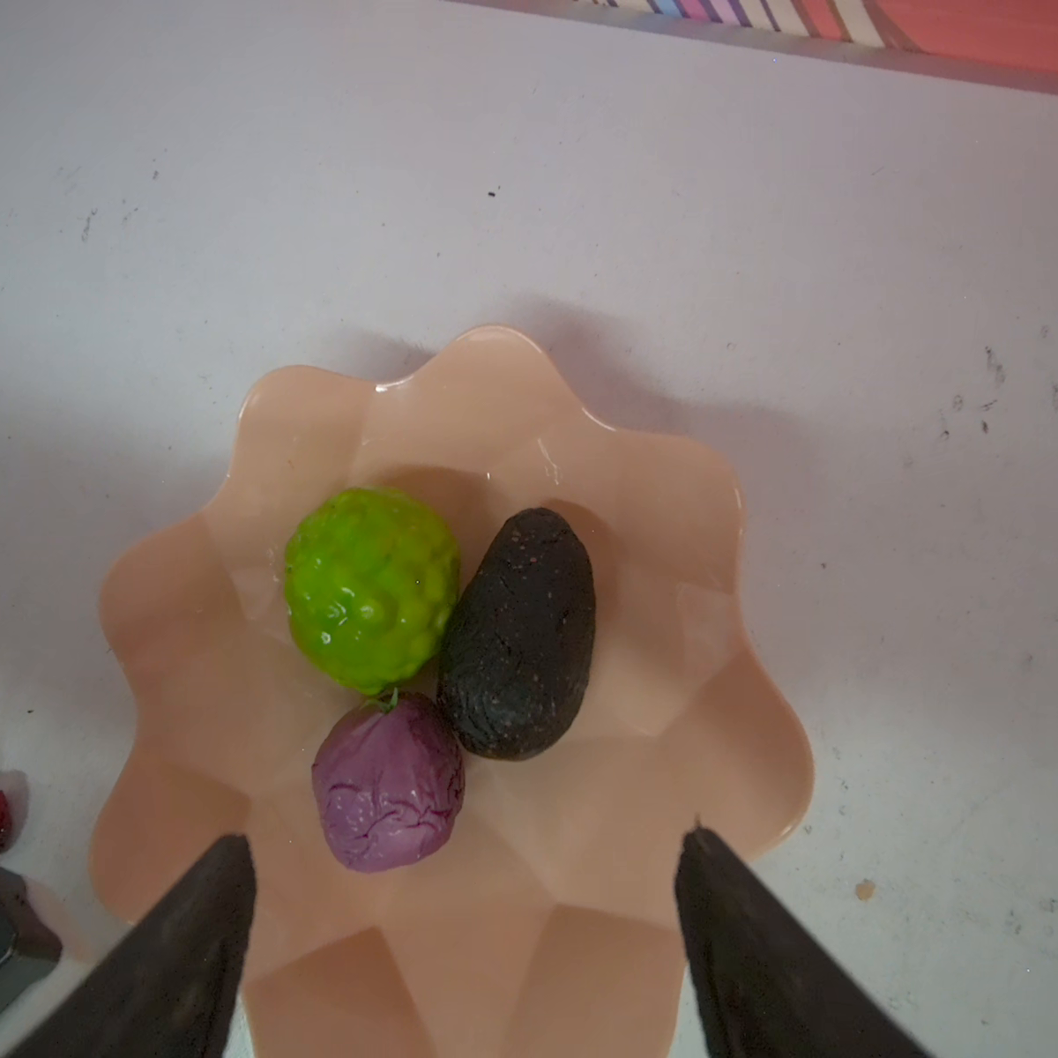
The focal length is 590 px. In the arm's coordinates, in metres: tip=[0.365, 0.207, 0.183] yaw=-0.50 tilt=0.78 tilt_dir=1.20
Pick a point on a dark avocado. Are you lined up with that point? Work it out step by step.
Dark avocado: pixel (520, 626)
Where the gripper would land if lowered vertically: (514, 780)
Offset right in the image ≈ 0.006 m
Offset up in the image ≈ 0.051 m
Image right, in the arm's axes = (cos(yaw), sin(yaw)) = (cos(-0.50), sin(-0.50)) = (0.878, -0.479)
Image up, in the arm's axes = (-sin(yaw), cos(yaw)) = (0.479, 0.878)
Move = offset right · image right + offset up · image up = 0.006 · (0.878, -0.479) + 0.051 · (0.479, 0.878) = (0.030, 0.042) m
New position = tip + move = (0.365, 0.207) + (0.030, 0.042) = (0.395, 0.249) m
Length of the move = √(0.030² + 0.042²) = 0.052 m
Lined up (within 0.02 m)? 0.052 ≥ 0.02, so no
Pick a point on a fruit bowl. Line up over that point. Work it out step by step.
Fruit bowl: pixel (502, 949)
Where the gripper would land if lowered vertically: (514, 780)
Offset right in the image ≈ -0.005 m
Offset up in the image ≈ -0.052 m
Image right, in the arm's axes = (cos(yaw), sin(yaw)) = (cos(-0.50), sin(-0.50)) = (0.878, -0.479)
Image up, in the arm's axes = (-sin(yaw), cos(yaw)) = (0.479, 0.878)
Move = offset right · image right + offset up · image up = -0.005 · (0.878, -0.479) + (-0.052) · (0.479, 0.878) = (-0.029, -0.043) m
New position = tip + move = (0.365, 0.207) + (-0.029, -0.043) = (0.336, 0.164) m
Length of the move = √((-0.029)² + (-0.043)²) = 0.052 m
Lined up already (within 0.02 m)? 0.052 ≥ 0.02, so no
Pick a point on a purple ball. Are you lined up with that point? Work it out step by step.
Purple ball: pixel (391, 758)
Where the gripper would land if lowered vertically: (514, 780)
Offset right in the image ≈ -0.041 m
Offset up in the image ≈ 0.010 m
Image right, in the arm's axes = (cos(yaw), sin(yaw)) = (cos(-0.50), sin(-0.50)) = (0.878, -0.479)
Image up, in the arm's axes = (-sin(yaw), cos(yaw)) = (0.479, 0.878)
Move = offset right · image right + offset up · image up = -0.041 · (0.878, -0.479) + 0.010 · (0.479, 0.878) = (-0.031, 0.028) m
New position = tip + move = (0.365, 0.207) + (-0.031, 0.028) = (0.334, 0.235) m
Length of the move = √((-0.031)² + 0.028²) = 0.042 m
Lined up (within 0.02 m)? 0.042 ≥ 0.02, so no
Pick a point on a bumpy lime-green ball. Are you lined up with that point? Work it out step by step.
Bumpy lime-green ball: pixel (373, 548)
Where the gripper would land if lowered vertically: (514, 780)
Offset right in the image ≈ -0.044 m
Offset up in the image ≈ 0.076 m
Image right, in the arm's axes = (cos(yaw), sin(yaw)) = (cos(-0.50), sin(-0.50)) = (0.878, -0.479)
Image up, in the arm's axes = (-sin(yaw), cos(yaw)) = (0.479, 0.878)
Move = offset right · image right + offset up · image up = -0.044 · (0.878, -0.479) + 0.076 · (0.479, 0.878) = (-0.002, 0.088) m
New position = tip + move = (0.365, 0.207) + (-0.002, 0.088) = (0.363, 0.295) m
Length of the move = √((-0.002)² + 0.088²) = 0.088 m
Lined up (within 0.02 m)? 0.088 ≥ 0.02, so no
